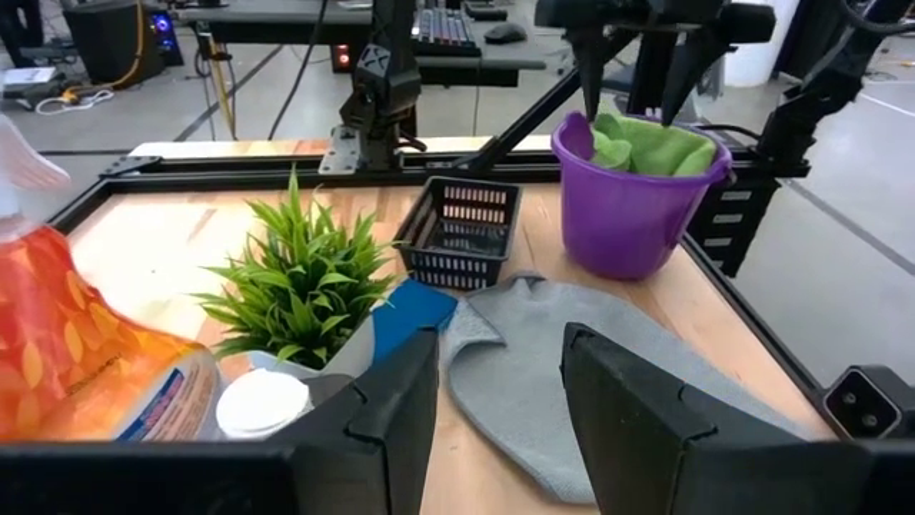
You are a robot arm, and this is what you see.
Query: Thinking about the basket located at (x=452, y=236), would the plant need to go farther away from the camera or closer to the camera to end up in the same spot?
Result: farther
Query: If I jog the gripper right, will it be heading away from the basket located at (x=452, y=236)?
Result: yep
Query: which way from the gripper is the plant in the image, left or right?
Result: left
Query: Which way across the photo must the plant be dragged so that it reaches the purple bucket located at (x=626, y=209)? Answer right or left.
Result: right
Query: In image coordinates, must the purple bucket located at (x=626, y=209) move up or down to reach the grey cloth located at (x=503, y=335)?
Result: down
